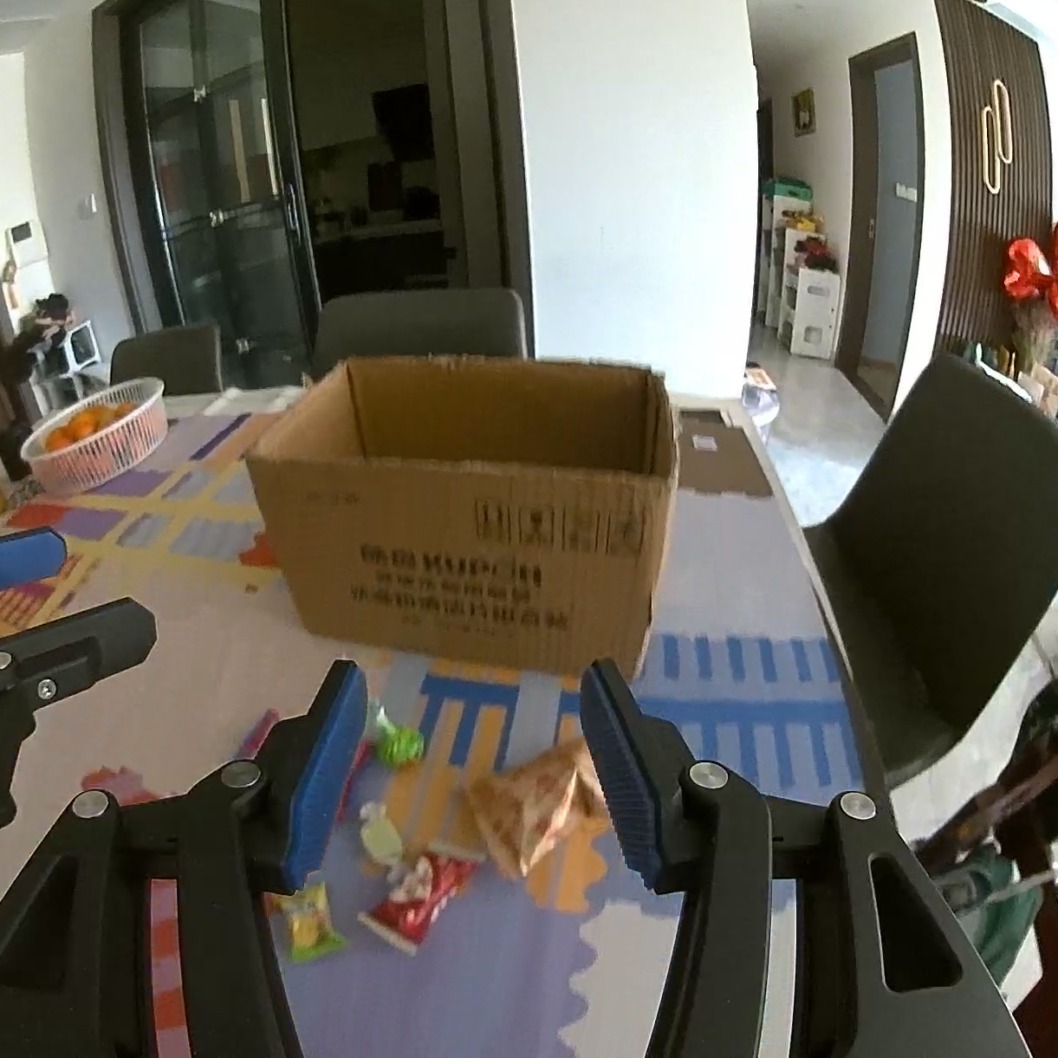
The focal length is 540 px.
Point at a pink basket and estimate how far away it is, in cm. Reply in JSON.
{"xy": [120, 445], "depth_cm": 61.1}
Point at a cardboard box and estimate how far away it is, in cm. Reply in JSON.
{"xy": [457, 508], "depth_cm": 26.0}
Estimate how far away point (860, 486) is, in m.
0.659
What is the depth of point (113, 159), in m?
1.290
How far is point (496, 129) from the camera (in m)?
1.097
